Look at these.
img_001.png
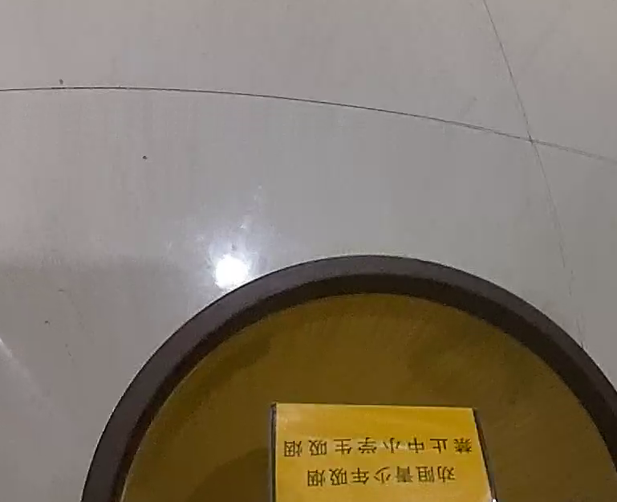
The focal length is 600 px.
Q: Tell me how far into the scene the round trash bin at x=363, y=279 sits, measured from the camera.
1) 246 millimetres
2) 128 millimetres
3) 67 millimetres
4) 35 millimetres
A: 1
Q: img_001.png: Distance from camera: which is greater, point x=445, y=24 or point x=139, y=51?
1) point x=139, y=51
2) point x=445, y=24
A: 2
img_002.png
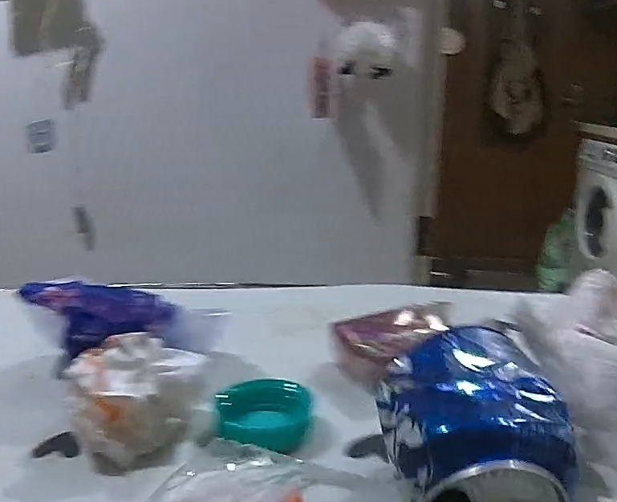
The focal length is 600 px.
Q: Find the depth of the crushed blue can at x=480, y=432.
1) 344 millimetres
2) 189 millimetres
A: 2
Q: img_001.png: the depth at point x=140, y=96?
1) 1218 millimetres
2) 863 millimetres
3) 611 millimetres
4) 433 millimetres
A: 3
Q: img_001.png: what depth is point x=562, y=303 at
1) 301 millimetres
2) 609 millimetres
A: 2
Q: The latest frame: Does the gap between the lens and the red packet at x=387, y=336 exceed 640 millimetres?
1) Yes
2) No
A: 2
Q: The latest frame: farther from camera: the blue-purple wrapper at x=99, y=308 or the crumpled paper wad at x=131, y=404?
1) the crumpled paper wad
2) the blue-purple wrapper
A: 2
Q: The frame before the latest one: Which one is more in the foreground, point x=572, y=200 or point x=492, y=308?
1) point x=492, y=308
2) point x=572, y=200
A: 1
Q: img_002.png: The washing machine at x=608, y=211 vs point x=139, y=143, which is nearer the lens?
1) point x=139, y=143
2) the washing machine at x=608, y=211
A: 1
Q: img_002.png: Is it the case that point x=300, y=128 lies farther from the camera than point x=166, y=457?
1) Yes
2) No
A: 1
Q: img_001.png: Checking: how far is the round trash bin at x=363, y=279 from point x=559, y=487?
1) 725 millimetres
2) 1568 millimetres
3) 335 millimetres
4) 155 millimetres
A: 4
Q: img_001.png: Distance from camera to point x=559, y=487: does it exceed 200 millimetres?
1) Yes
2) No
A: 1
